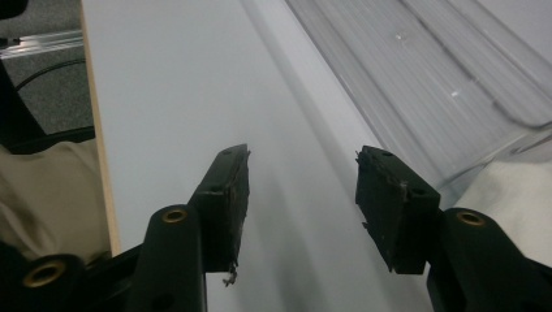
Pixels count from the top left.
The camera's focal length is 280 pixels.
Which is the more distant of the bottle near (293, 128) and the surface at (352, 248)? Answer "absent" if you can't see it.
absent
Is the surface at (547, 98) more distant from the camera than 90 millimetres? Answer yes or no.
yes
Tell me the distance from the camera to the white worktop near (197, 98). Answer "absent" if you can't see it.
It's 202 millimetres away.
